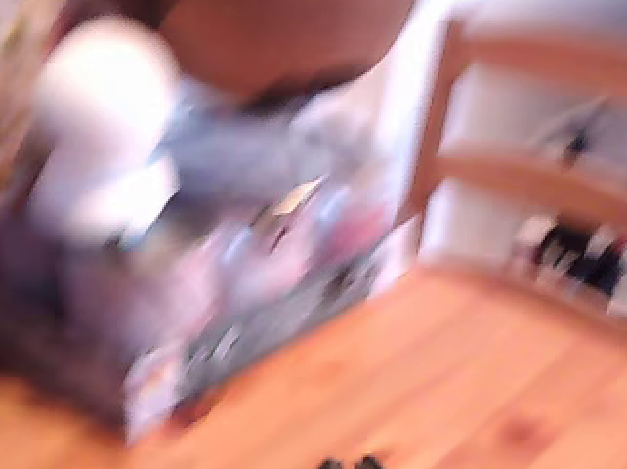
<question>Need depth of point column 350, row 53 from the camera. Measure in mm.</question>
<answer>~594 millimeters.</answer>
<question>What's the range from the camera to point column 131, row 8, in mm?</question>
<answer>~552 millimeters.</answer>
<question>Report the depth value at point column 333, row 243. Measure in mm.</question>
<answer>~699 millimeters.</answer>
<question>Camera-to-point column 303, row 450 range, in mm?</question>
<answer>~586 millimeters.</answer>
